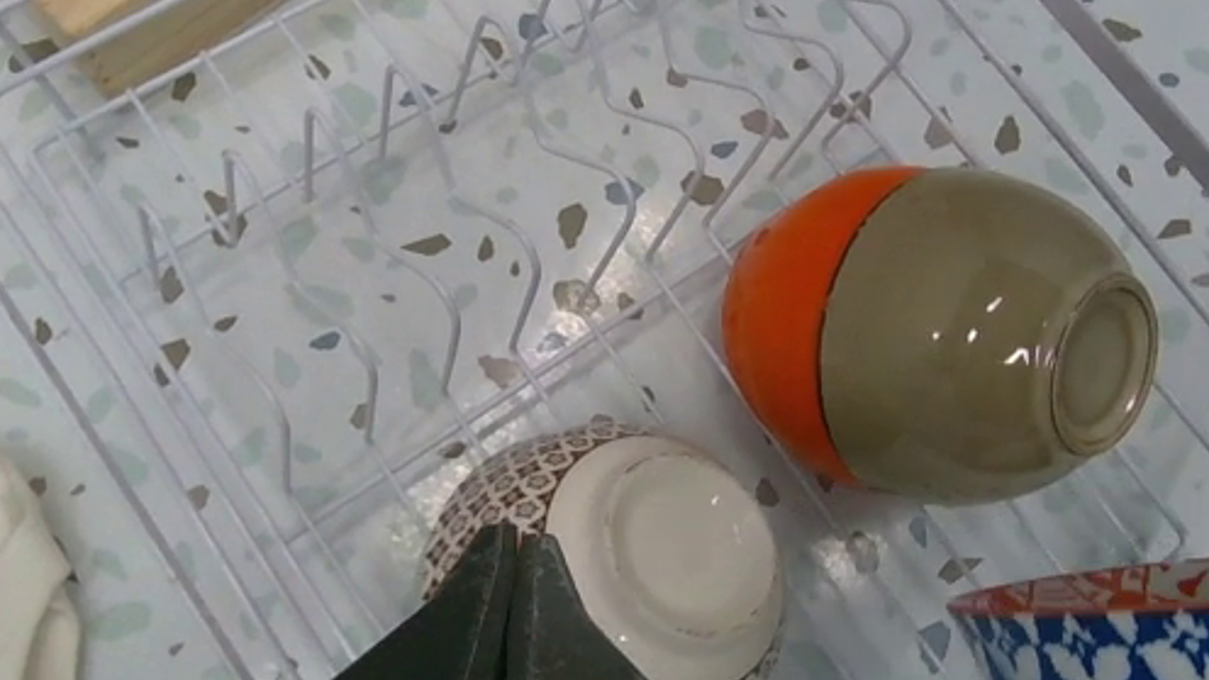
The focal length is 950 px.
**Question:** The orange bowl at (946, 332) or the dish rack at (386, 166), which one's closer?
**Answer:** The orange bowl.

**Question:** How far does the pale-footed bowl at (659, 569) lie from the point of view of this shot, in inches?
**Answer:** 9.8 in.

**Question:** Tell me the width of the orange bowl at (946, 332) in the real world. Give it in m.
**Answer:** 0.131 m.

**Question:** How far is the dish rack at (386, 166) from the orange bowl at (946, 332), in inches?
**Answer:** 8.7 in.

